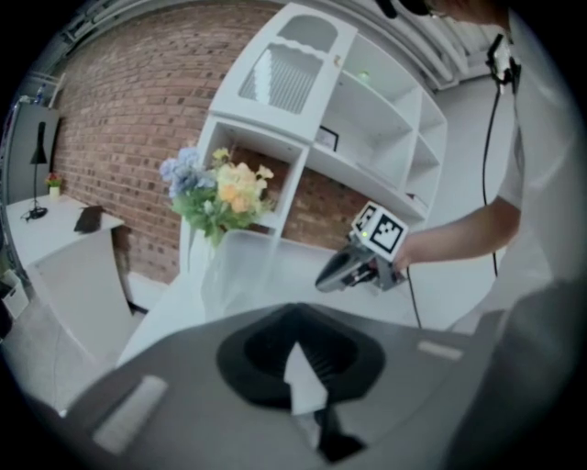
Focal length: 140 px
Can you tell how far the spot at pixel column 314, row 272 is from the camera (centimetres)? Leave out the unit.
41.2

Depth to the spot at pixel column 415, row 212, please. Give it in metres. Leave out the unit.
0.535

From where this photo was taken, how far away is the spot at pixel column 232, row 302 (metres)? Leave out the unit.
0.364

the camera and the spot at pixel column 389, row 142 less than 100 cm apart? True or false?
True

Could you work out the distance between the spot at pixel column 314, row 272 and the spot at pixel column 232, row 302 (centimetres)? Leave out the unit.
26.2

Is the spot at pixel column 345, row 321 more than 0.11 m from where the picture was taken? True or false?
False

